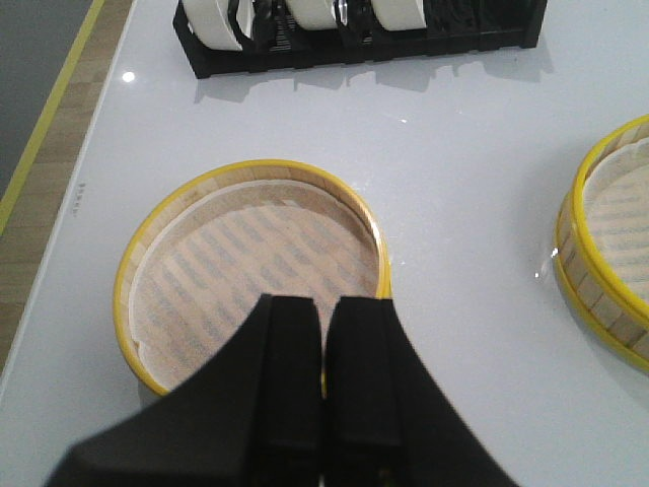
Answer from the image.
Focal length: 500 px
Question: Tell me if point (409, 467) is beyond 120 millimetres from the camera.
Answer: No

Question: Camera distance of point (258, 28)?
Answer: 610 millimetres

Question: how far point (409, 467) from point (488, 376)
Answer: 345 millimetres

Question: Which is farther away in this picture, point (197, 153) or point (526, 260)?
Answer: Point (197, 153)

Question: How far away does point (297, 448) sit from the point where this was shot?
Answer: 71 millimetres

Question: Between point (488, 376) and point (78, 59), what's closest to the camera?
Answer: Point (488, 376)

Question: Measure how far point (78, 59) and point (526, 260) are from each other.
Answer: 2229 millimetres

